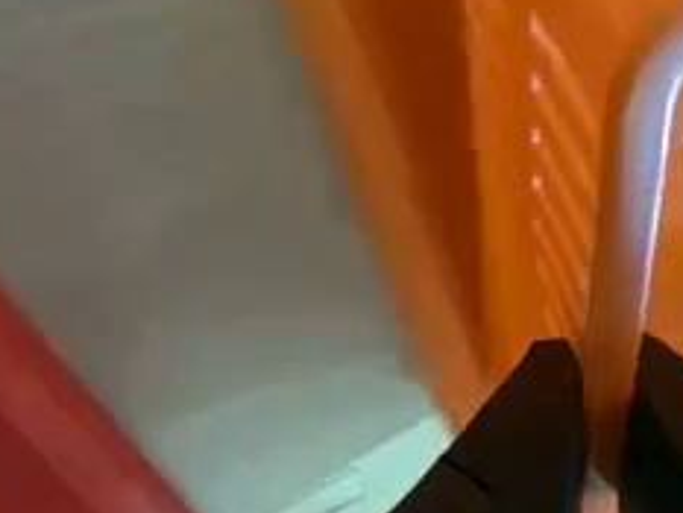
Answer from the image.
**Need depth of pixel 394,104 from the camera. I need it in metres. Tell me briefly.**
Along the camera's viewing axis, pixel 394,104 is 0.190 m out.

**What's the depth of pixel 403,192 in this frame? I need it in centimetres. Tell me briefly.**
Measured from the camera, pixel 403,192 is 20.0 cm away.

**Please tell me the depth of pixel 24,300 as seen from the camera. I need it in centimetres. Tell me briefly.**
The distance between the lens and pixel 24,300 is 17.8 cm.

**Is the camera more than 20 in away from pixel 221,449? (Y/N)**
N.

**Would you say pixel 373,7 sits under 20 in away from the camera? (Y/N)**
Y.

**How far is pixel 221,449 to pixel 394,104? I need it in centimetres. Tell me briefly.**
The direct distance between pixel 221,449 and pixel 394,104 works out to 8.1 cm.

